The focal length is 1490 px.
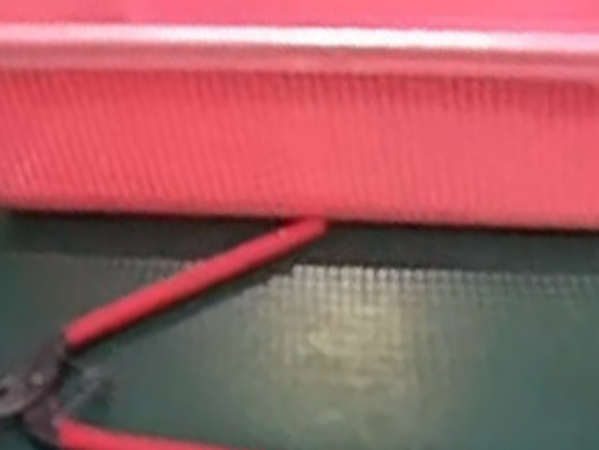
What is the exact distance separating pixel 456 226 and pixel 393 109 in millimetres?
53

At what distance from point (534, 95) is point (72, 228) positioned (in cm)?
18.0

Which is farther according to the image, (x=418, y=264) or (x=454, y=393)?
(x=418, y=264)

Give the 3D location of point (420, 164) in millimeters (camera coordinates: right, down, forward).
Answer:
(40, -20, 494)

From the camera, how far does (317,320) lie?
488mm

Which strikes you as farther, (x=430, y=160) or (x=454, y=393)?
(x=430, y=160)

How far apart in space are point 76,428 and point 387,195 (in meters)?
0.137

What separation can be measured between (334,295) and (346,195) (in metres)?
0.038

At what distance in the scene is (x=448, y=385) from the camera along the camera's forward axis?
0.448m

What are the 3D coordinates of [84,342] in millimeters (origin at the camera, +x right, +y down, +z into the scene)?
(-66, 36, 475)

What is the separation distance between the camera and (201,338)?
481 mm

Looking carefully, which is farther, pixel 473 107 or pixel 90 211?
pixel 90 211

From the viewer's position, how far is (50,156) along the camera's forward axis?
0.525 metres

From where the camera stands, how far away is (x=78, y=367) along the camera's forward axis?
18.39 inches

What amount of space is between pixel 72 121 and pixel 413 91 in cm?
12.3

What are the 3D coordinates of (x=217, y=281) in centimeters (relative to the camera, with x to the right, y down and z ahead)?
(-2.7, 1.9, 50.7)

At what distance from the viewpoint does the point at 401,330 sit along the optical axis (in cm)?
47.2

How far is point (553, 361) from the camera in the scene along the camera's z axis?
454 mm

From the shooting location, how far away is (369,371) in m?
0.462

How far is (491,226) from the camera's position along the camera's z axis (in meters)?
0.508

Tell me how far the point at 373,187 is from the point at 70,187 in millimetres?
108
